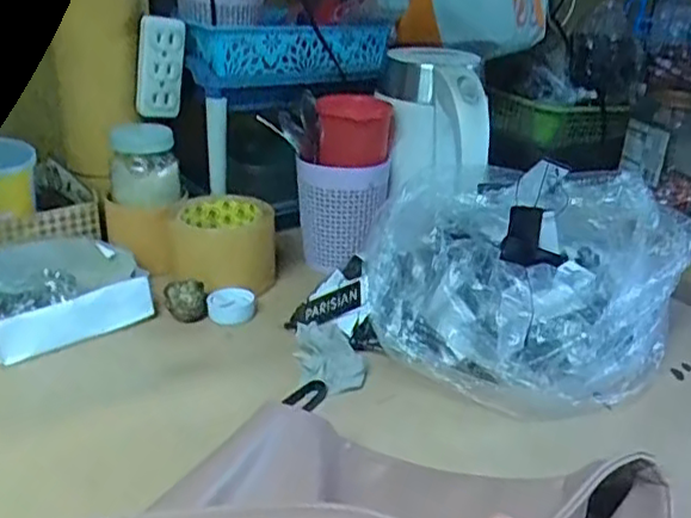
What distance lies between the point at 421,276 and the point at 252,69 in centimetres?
32.6

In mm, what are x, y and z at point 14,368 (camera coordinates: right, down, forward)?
(-255, 85, 553)

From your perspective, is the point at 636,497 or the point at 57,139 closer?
the point at 636,497

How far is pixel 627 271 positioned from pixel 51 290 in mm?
503

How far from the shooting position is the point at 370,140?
69.4 centimetres

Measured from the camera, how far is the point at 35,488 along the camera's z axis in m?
0.450

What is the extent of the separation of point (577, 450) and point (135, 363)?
0.354 meters

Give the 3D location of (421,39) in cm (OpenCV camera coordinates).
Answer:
(10.0, -28.5, 89.1)

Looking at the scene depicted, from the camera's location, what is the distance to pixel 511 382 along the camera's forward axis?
49.7 cm

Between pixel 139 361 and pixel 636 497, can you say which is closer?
pixel 636 497

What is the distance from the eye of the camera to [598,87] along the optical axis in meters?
1.073

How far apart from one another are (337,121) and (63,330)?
1.026 ft

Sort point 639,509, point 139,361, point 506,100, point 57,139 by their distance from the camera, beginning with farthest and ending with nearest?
point 506,100 → point 57,139 → point 139,361 → point 639,509

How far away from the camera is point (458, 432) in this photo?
509mm

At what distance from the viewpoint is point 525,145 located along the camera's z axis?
3.420ft

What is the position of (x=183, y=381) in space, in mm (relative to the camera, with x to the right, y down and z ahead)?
(-129, 98, 562)

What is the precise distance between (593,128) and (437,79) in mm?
474

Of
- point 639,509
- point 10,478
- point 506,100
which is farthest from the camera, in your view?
point 506,100

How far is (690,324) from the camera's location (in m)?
0.637

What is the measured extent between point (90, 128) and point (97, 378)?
12.37 inches

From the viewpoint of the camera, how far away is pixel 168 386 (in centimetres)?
55.5

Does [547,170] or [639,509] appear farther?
[547,170]

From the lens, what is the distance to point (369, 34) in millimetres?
805
